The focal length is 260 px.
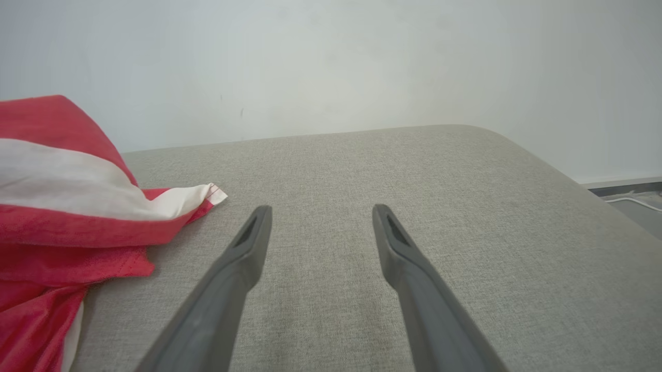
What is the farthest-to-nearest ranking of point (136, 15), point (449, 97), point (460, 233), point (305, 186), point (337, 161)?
point (449, 97) → point (136, 15) → point (337, 161) → point (305, 186) → point (460, 233)

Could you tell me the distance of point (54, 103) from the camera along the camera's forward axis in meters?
0.135

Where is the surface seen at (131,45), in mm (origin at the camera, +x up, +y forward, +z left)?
(244, 420, 343)

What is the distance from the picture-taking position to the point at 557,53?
0.478 metres

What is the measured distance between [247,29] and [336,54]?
0.158m

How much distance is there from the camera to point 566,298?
6.03 inches

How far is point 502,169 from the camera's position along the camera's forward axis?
282 millimetres

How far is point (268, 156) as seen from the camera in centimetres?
32.1

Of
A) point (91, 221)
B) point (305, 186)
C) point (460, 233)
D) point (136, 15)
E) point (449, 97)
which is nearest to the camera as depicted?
point (91, 221)

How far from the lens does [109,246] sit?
0.153 metres

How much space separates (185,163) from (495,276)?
33.9cm

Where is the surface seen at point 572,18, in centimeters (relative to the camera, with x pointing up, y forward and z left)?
(31.6, 44.4, -45.1)

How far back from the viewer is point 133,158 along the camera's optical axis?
0.341 metres

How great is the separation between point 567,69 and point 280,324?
699 mm

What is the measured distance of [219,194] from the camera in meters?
0.245

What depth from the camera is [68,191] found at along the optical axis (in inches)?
5.33

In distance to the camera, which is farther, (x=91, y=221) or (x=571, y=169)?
(x=571, y=169)

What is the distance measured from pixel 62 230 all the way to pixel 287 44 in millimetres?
420

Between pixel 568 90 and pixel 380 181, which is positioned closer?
pixel 380 181

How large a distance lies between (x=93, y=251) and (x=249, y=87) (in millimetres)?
396

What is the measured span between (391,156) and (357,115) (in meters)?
0.240

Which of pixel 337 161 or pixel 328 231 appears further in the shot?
pixel 337 161

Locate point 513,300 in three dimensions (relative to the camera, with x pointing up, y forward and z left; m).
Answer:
(-0.070, 0.154, -0.113)
